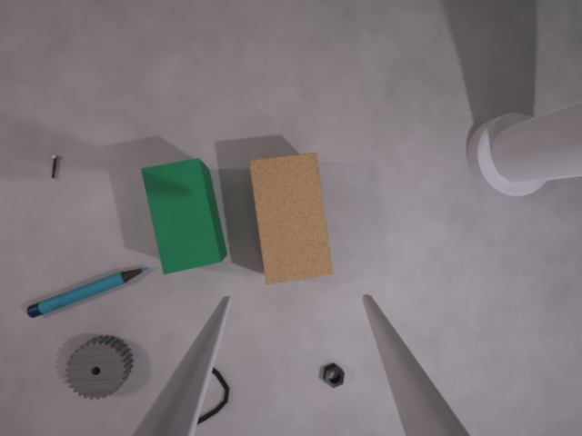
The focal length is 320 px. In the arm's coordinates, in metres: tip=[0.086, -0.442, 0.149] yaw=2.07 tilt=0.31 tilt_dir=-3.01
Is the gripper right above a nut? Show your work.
Nut: pixel (336, 380)
Where the gripper would land: (279, 263)
Offset right in the image ≈ 0.062 m
Offset up in the image ≈ -0.129 m
Image right, in the arm's axes = (cos(yaw), sin(yaw)) = (cos(2.07), sin(2.07)) = (-0.479, 0.878)
Image up, in the arm's axes = (-sin(yaw), cos(yaw)) = (-0.878, -0.479)
Move = offset right * image right + offset up * image up = 0.062 * (-0.479, 0.878) + (-0.129) * (-0.878, -0.479) = (0.084, 0.116) m
Goal = tip + move = (0.086, -0.442) + (0.084, 0.116) = (0.170, -0.326) m
Distance to move = sqrt(0.084^2 + 0.116^2) = 0.143 m
Lined up (within 0.02 m)? 0.143 >= 0.02, so no
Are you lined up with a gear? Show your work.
Gear: pixel (99, 367)
Where the gripper would land: (279, 263)
Offset right in the image ≈ -0.166 m
Offset up in the image ≈ -0.096 m
Image right, in the arm's axes = (cos(yaw), sin(yaw)) = (cos(2.07), sin(2.07)) = (-0.479, 0.878)
Image up, in the arm's axes = (-sin(yaw), cos(yaw)) = (-0.878, -0.479)
Move = offset right * image right + offset up * image up = -0.166 * (-0.479, 0.878) + (-0.096) * (-0.878, -0.479) = (0.164, -0.100) m
Goal = tip + move = (0.086, -0.442) + (0.164, -0.100) = (0.250, -0.542) m
Distance to move = sqrt(0.164^2 + (-0.100)^2) = 0.192 m
Lined up (within 0.02 m)? 0.192 >= 0.02, so no
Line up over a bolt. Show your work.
Bolt: pixel (54, 165)
Where the gripper would land: (279, 263)
Offset right in the image ≈ -0.213 m
Offset up in the image ≈ 0.094 m
Image right, in the arm's axes = (cos(yaw), sin(yaw)) = (cos(2.07), sin(2.07)) = (-0.479, 0.878)
Image up, in the arm's axes = (-sin(yaw), cos(yaw)) = (-0.878, -0.479)
Move = offset right * image right + offset up * image up = -0.213 * (-0.479, 0.878) + 0.094 * (-0.878, -0.479) = (0.019, -0.232) m
Goal = tip + move = (0.086, -0.442) + (0.019, -0.232) = (0.105, -0.674) m
Distance to move = sqrt(0.019^2 + (-0.232)^2) = 0.233 m
Lined up before the move (within 0.02 m)? 0.233 >= 0.02, so no
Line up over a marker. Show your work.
Marker: pixel (82, 292)
Where the gripper would land: (279, 263)
Offset right in the image ≈ -0.184 m
Offset up in the image ≈ -0.027 m
Image right, in the arm's axes = (cos(yaw), sin(yaw)) = (cos(2.07), sin(2.07)) = (-0.479, 0.878)
Image up, in the arm's axes = (-sin(yaw), cos(yaw)) = (-0.878, -0.479)
Move = offset right * image right + offset up * image up = -0.184 * (-0.479, 0.878) + (-0.027) * (-0.878, -0.479) = (0.112, -0.149) m
Goal = tip + move = (0.086, -0.442) + (0.112, -0.149) = (0.198, -0.591) m
Distance to move = sqrt(0.112^2 + (-0.149)^2) = 0.186 m
Lined up before the move (within 0.02 m)? 0.186 >= 0.02, so no
